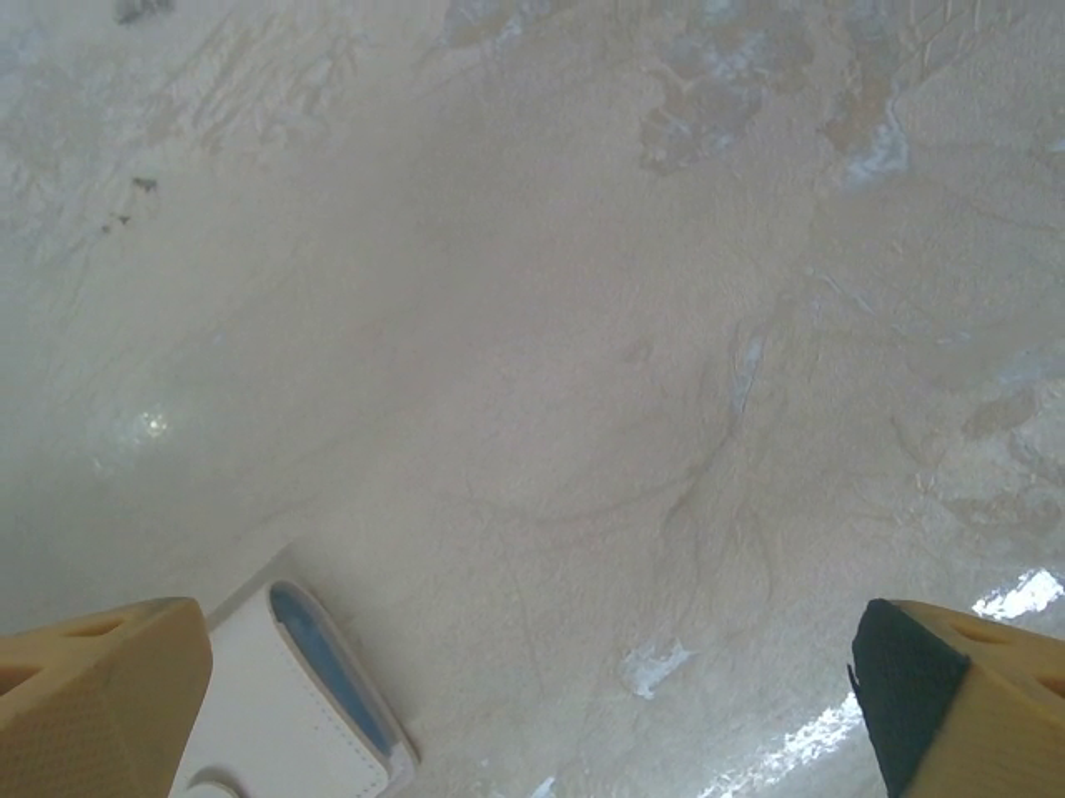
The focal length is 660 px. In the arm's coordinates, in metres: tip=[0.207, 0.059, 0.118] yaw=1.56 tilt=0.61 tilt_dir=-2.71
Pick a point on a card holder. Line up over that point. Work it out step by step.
Card holder: pixel (292, 707)
Going straight down, the gripper lands at: (637, 533)
Error right in the image ≈ -0.102 m
Error up in the image ≈ -0.055 m
Image right, in the arm's axes = (cos(yaw), sin(yaw)) = (cos(1.56), sin(1.56)) = (0.011, 1.000)
Image up, in the arm's axes = (-sin(yaw), cos(yaw)) = (-1.000, 0.011)
Move = error right × image right + error up × image up = -0.102 × (0.011, 1.000) + (-0.055) × (-1.000, 0.011) = (0.054, -0.103) m
Target = tip + move = (0.207, 0.059) + (0.054, -0.103) = (0.261, -0.044) m
Length of the move = √(0.054² + (-0.103)²) = 0.116 m
Lined up before the move (within 0.02 m)? 0.116 ≥ 0.02, so no
